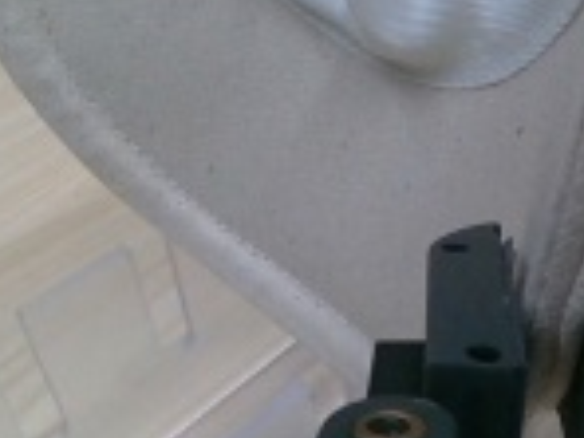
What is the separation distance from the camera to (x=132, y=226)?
1.062ft

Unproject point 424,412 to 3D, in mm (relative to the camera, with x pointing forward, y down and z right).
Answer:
(76, 18, 12)

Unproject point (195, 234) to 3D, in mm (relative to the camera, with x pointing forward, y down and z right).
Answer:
(182, 4, -18)

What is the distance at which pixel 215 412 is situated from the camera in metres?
0.246

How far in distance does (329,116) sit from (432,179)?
28mm

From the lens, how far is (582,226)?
8.7 centimetres

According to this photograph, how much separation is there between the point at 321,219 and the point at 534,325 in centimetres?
8.1

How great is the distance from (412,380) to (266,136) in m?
0.092

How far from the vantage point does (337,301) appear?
0.557 feet

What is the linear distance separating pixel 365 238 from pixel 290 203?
1.8 centimetres

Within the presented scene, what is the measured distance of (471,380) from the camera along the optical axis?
0.080m

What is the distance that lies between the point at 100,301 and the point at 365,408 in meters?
0.150

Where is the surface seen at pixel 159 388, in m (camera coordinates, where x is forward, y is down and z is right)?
(0.243, 0.047, -0.035)

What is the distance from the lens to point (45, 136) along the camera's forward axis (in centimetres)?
38.0

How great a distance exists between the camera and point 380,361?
0.097 meters

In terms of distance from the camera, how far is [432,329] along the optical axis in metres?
0.088

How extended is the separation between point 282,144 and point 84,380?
88 millimetres

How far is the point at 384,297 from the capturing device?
163 mm
